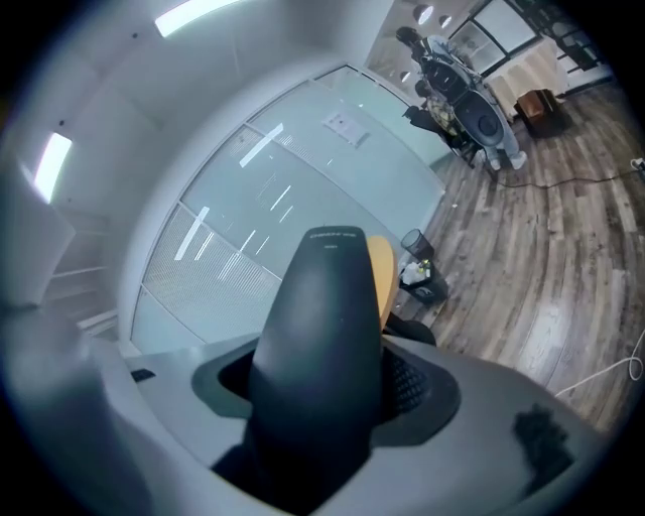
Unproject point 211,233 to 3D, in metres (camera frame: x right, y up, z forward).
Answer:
(-1.047, 0.220, 1.208)

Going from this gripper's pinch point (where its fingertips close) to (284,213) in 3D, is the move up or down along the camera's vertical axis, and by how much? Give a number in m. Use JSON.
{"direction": "up", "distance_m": 0.451}

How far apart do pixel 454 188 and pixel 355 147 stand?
1.30 metres

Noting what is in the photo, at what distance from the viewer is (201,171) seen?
1154 millimetres

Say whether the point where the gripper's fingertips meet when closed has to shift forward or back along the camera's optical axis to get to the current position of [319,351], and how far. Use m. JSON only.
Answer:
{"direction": "back", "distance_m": 0.045}

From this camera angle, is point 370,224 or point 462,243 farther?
point 370,224

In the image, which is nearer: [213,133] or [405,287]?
[405,287]

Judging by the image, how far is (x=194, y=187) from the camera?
1149 mm

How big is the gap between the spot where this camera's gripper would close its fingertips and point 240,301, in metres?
1.45

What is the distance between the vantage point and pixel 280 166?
1293 mm

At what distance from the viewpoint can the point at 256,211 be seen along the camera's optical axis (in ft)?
4.19

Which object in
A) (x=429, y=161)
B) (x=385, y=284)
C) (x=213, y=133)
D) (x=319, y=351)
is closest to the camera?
(x=319, y=351)

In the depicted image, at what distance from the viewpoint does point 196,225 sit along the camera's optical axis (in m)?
1.17

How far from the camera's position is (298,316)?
74mm

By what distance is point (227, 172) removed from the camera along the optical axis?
1207mm

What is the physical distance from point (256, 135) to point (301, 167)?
62.0 centimetres

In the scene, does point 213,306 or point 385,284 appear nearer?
point 385,284

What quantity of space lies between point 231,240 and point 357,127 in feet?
5.86

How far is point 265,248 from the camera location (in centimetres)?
130.9

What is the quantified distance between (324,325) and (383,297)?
385 millimetres

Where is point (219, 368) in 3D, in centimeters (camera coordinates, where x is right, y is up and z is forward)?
(-4.3, -4.6, 4.7)

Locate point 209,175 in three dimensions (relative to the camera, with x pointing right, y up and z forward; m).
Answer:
(-1.129, 0.795, 1.174)

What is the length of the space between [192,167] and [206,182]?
0.28 metres

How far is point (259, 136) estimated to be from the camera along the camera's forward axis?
4.064 ft

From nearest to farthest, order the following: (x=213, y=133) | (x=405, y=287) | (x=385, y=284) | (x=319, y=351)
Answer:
(x=319, y=351), (x=385, y=284), (x=405, y=287), (x=213, y=133)

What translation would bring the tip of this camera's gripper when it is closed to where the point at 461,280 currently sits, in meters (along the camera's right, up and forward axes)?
(0.959, -0.111, 0.743)

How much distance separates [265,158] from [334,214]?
863 mm
